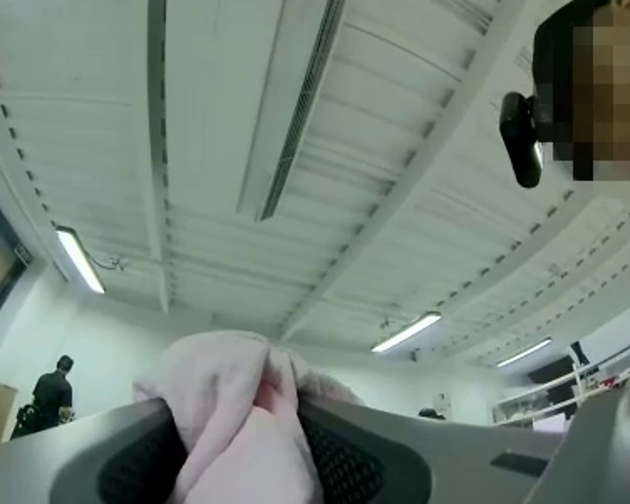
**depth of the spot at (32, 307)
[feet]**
6.0

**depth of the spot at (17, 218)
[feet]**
5.0

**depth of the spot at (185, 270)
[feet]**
9.1

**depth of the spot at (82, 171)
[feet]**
5.2

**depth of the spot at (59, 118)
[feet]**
3.9

